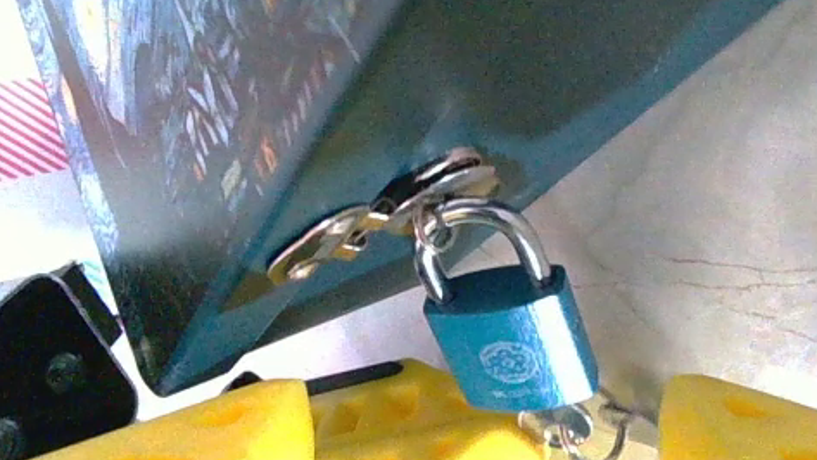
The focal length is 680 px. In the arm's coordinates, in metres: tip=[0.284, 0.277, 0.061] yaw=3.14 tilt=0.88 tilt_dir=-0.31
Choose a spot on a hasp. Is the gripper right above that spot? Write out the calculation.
Hasp: pixel (380, 220)
Spot straight below the gripper: (580, 361)
Gap right in the picture ~ -0.018 m
Gap up in the picture ~ 0.024 m
Picture right, in the arm's axes = (cos(yaw), sin(yaw)) = (cos(3.14), sin(3.14)) = (-1.000, 0.002)
Picture up, in the arm's axes = (-sin(yaw), cos(yaw)) = (-0.002, -1.000)
Move = gap right * picture right + gap up * picture up = -0.018 * (-1.000, 0.002) + 0.024 * (-0.002, -1.000) = (0.018, -0.024) m
New position = tip + move = (0.284, 0.277) + (0.018, -0.024) = (0.302, 0.253) m
Distance to move = sqrt(0.018**2 + (-0.024)**2) = 0.030 m
Lined up (within 0.02 m)? 0.030 >= 0.02, so no
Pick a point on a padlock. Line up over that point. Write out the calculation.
Padlock: pixel (513, 336)
Spot straight below the gripper: (580, 361)
Gap right in the picture ~ -0.008 m
Gap up in the picture ~ 0.004 m
Picture right, in the arm's axes = (cos(yaw), sin(yaw)) = (cos(3.14), sin(3.14)) = (-1.000, 0.002)
Picture up, in the arm's axes = (-sin(yaw), cos(yaw)) = (-0.002, -1.000)
Move = gap right * picture right + gap up * picture up = -0.008 * (-1.000, 0.002) + 0.004 * (-0.002, -1.000) = (0.008, -0.004) m
New position = tip + move = (0.284, 0.277) + (0.008, -0.004) = (0.292, 0.273) m
Distance to move = sqrt(0.008**2 + (-0.004)**2) = 0.009 m
Lined up before the move (within 0.02 m)? 0.009 < 0.02, so yes
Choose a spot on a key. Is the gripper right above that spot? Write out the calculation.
Key: pixel (586, 434)
Spot straight below the gripper: (580, 361)
Gap right in the picture ~ -0.012 m
Gap up in the picture ~ -0.027 m
Picture right, in the arm's axes = (cos(yaw), sin(yaw)) = (cos(3.14), sin(3.14)) = (-1.000, 0.002)
Picture up, in the arm's axes = (-sin(yaw), cos(yaw)) = (-0.002, -1.000)
Move = gap right * picture right + gap up * picture up = -0.012 * (-1.000, 0.002) + (-0.027) * (-0.002, -1.000) = (0.012, 0.027) m
New position = tip + move = (0.284, 0.277) + (0.012, 0.027) = (0.296, 0.304) m
Distance to move = sqrt(0.012**2 + 0.027**2) = 0.030 m
Lined up (within 0.02 m)? 0.030 >= 0.02, so no
